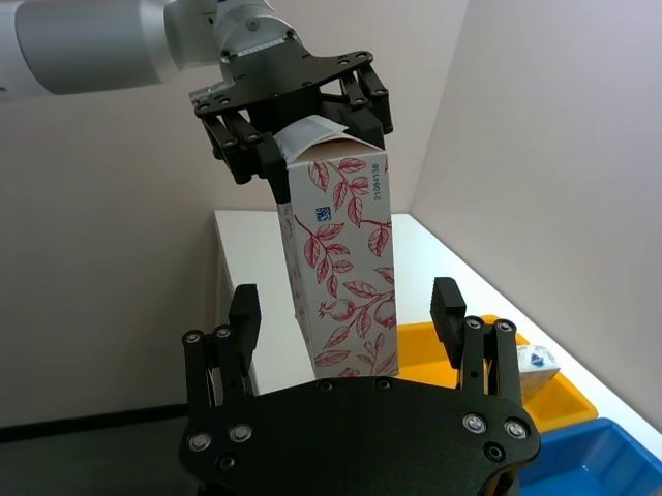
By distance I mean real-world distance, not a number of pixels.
[request] Distance of pixel (78, 209) relative to pixel (191, 310)?
[reply] The distance is about 0.344 meters.
[request] camera to pixel (78, 209) distance pls
[reply] Close to 0.797 meters.
[request] I want to know how far pixel (405, 179) is from the camera.
[reply] It's roughly 1.003 meters from the lens.
[request] How much more distant than pixel (612, 151) is pixel (118, 106)?
[reply] 0.158 meters farther.
[request] camera to pixel (422, 222) distance pls
[reply] 1.032 meters.
[request] Range to pixel (191, 310)?
[reply] 0.996 meters or so.
[request] Pixel (543, 221): more than 1 meter from the lens or not? Answer yes or no.
[reply] no
